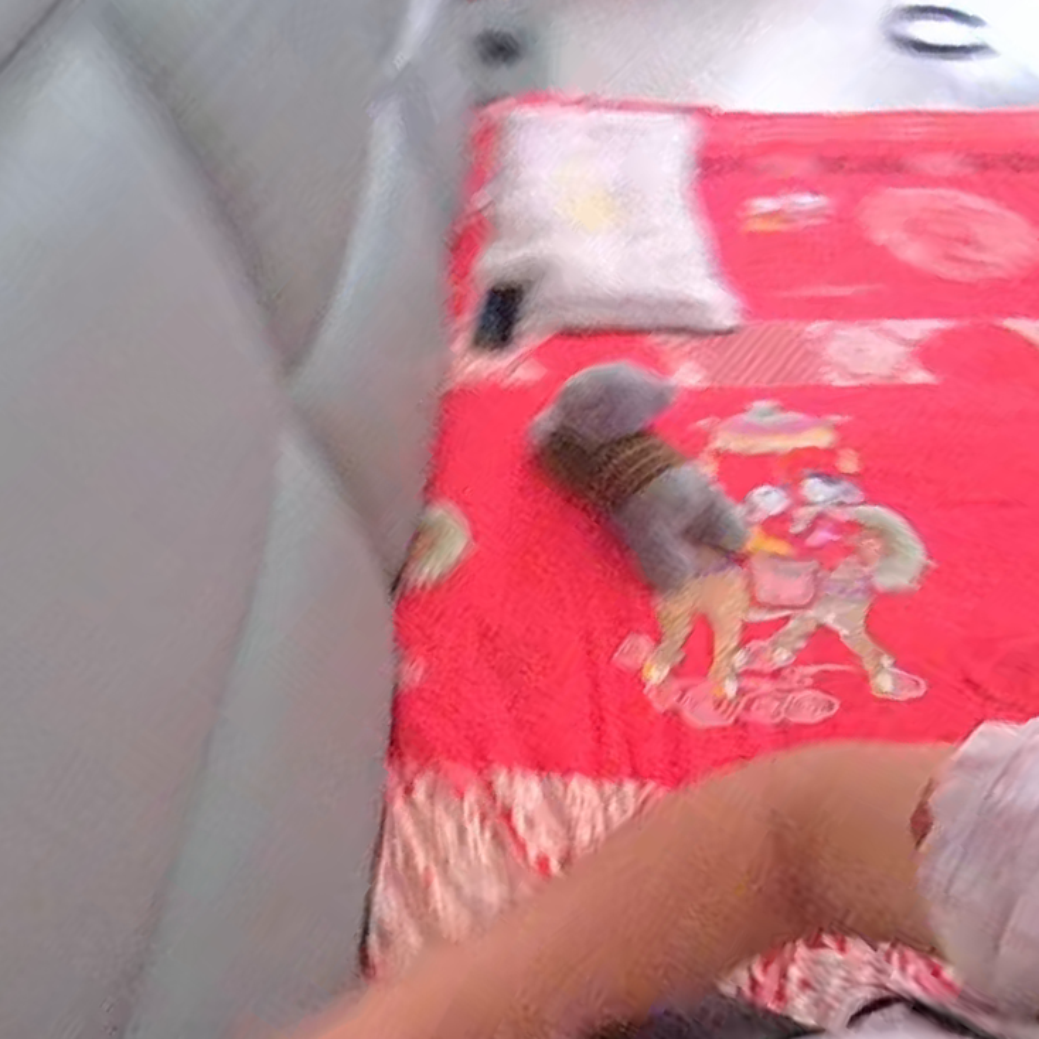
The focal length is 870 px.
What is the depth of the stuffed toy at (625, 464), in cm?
109.3
